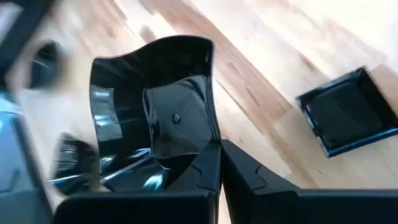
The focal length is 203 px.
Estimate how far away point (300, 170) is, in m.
0.203
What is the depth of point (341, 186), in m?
0.188
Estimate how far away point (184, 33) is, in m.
0.277
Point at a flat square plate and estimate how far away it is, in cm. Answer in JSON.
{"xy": [348, 118], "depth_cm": 18.3}
